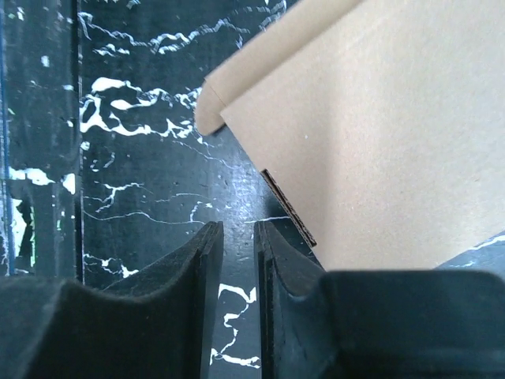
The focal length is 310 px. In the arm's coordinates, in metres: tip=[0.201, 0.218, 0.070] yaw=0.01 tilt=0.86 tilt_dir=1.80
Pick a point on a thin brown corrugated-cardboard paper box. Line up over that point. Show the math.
Thin brown corrugated-cardboard paper box: pixel (372, 128)
Spot straight below the gripper: (259, 214)
Gap right in the image ~ 0.064 m
Gap up in the image ~ 0.048 m
Image right, in the arm's axes = (cos(yaw), sin(yaw)) = (cos(0.01), sin(0.01)) = (1.000, 0.010)
Image up, in the arm's axes = (-sin(yaw), cos(yaw)) = (-0.010, 1.000)
Move = gap right * image right + gap up * image up = 0.064 * (1.000, 0.010) + 0.048 * (-0.010, 1.000) = (0.064, 0.049) m
Goal = tip + move = (0.201, 0.218) + (0.064, 0.049) = (0.265, 0.267) m
Distance to move = sqrt(0.064**2 + 0.049**2) = 0.081 m
Lined up before moving (within 0.02 m)? 0.081 >= 0.02, so no
